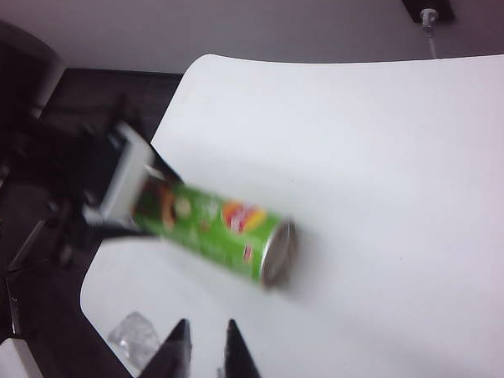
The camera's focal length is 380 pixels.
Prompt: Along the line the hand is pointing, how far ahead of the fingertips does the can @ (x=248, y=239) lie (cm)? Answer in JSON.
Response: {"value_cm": 18.0}

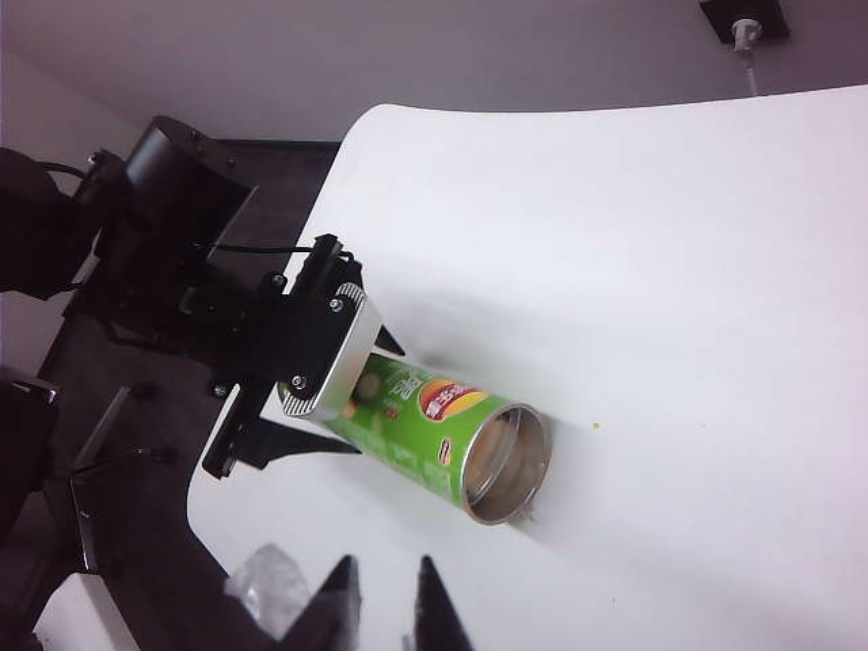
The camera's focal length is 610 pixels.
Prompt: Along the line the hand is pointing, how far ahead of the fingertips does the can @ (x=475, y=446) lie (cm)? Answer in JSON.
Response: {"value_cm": 18.3}

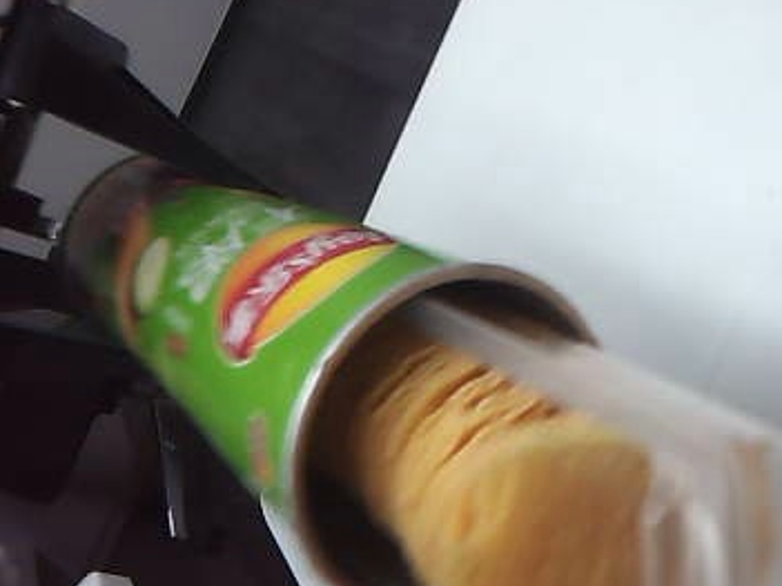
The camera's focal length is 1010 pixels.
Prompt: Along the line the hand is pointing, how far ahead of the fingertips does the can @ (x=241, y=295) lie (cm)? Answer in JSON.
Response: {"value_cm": 10.2}

